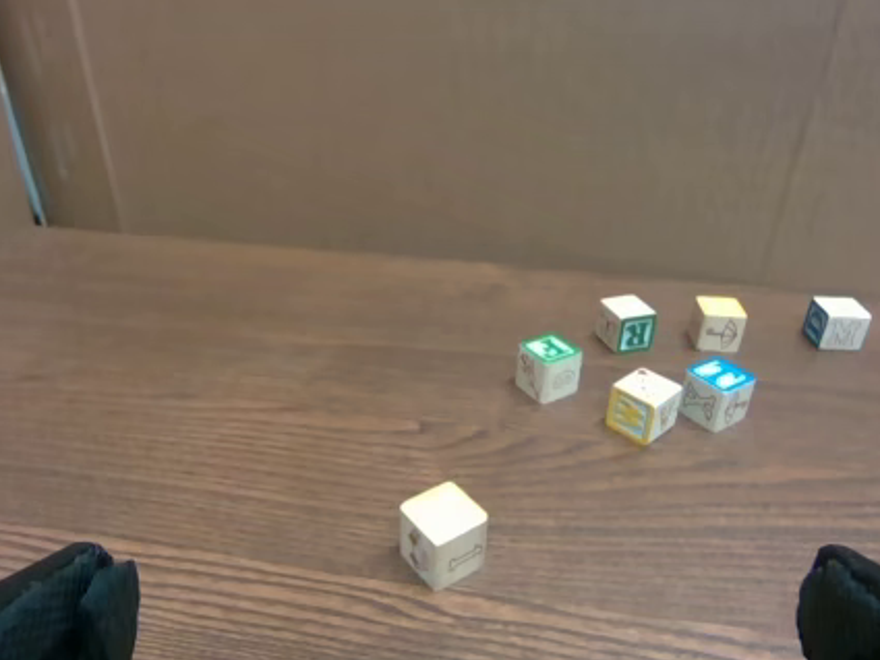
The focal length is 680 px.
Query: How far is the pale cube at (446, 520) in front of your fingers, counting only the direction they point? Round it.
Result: 16 cm
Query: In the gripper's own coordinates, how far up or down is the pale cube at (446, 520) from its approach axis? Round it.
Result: 13 cm down
